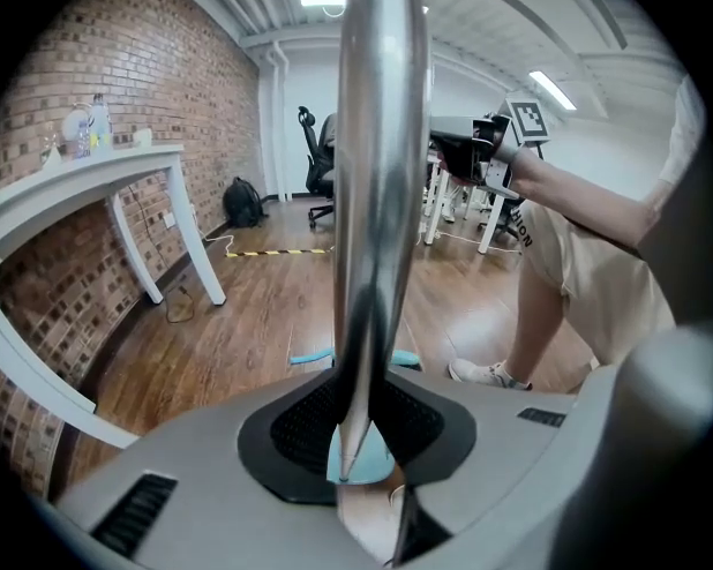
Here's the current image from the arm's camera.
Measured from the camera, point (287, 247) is 130 centimeters away.
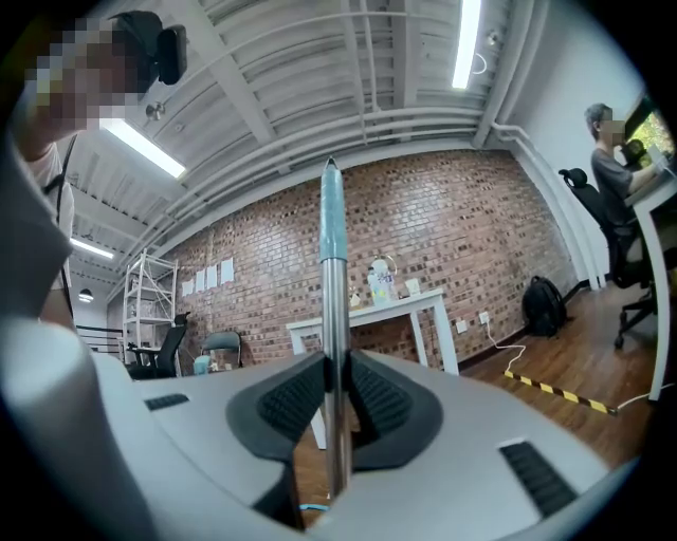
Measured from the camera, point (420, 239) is 137 centimeters away.
